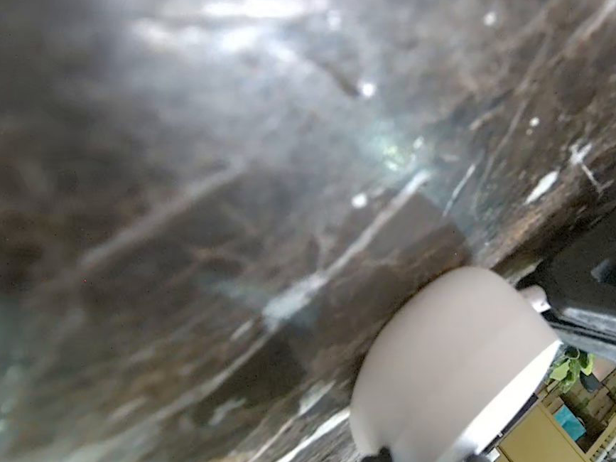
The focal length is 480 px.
Estimate the real-world distance between the surface at (x=415, y=373) and the surface at (x=409, y=185).
around 4.0 cm
3.5 cm: is the surface at (x=406, y=259) farther than that from the camera?
yes
Tell me the distance between the surface at (x=204, y=389) and the surface at (x=579, y=80).
around 7.2 cm
Find the depth of the surface at (x=415, y=373).
around 8.7 cm
Quick one: depth of the surface at (x=204, y=389)?
around 6.9 cm
